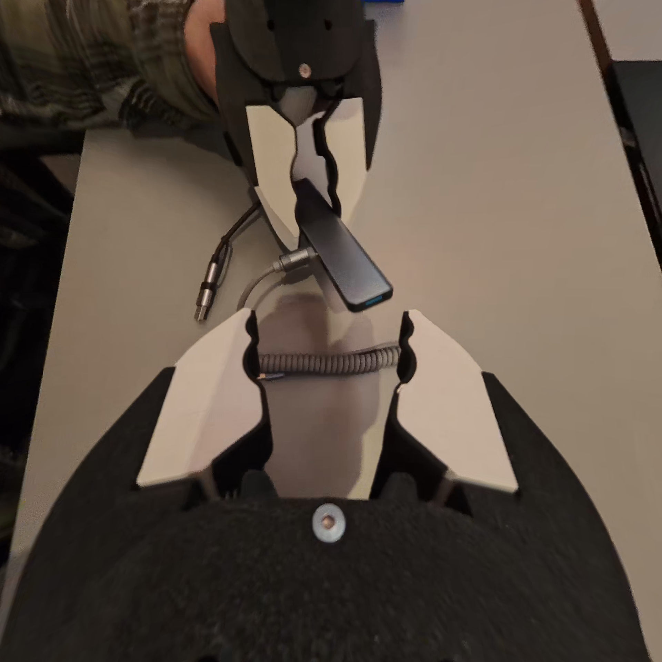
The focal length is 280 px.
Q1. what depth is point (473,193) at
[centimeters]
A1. 29.0

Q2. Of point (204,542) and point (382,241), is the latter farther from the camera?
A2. Yep

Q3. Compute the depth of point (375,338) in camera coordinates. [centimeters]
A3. 25.5

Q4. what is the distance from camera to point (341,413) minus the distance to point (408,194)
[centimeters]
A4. -4.7

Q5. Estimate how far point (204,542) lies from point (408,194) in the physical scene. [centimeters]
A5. 31.6

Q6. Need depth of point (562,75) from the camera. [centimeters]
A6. 32.6

